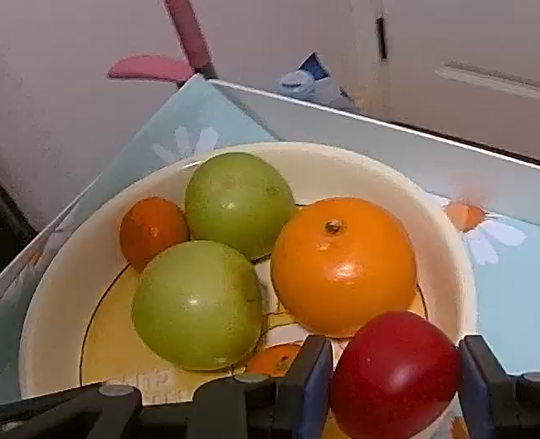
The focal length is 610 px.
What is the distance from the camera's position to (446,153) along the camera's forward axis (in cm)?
29.7

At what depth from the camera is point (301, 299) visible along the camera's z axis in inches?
9.89

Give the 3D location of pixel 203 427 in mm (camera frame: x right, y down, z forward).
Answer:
(-10, 29, 84)

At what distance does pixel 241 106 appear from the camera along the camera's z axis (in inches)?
14.40

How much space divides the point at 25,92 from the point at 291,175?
1.975ft

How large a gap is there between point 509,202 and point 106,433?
0.26 metres

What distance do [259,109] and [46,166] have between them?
592 millimetres

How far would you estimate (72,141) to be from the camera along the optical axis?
0.88m

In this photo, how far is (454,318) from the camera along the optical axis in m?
0.24

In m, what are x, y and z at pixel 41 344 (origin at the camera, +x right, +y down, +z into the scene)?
(-0.108, 0.058, 0.272)

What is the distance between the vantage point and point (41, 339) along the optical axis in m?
0.27

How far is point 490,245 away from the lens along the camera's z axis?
29.0cm

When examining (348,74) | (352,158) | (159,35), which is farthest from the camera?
(348,74)

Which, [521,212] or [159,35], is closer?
[521,212]

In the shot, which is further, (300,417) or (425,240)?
(425,240)

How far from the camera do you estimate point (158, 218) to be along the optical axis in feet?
0.98

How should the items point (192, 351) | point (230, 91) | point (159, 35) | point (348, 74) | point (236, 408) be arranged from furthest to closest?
point (348, 74) → point (159, 35) → point (230, 91) → point (192, 351) → point (236, 408)

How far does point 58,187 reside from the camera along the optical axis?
2.925 feet

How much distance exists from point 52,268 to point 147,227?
0.05 m

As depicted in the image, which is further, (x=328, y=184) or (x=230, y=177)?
(x=328, y=184)

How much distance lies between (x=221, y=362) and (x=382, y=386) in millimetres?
133

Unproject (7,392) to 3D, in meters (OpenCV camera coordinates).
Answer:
(-0.137, 0.087, 0.288)
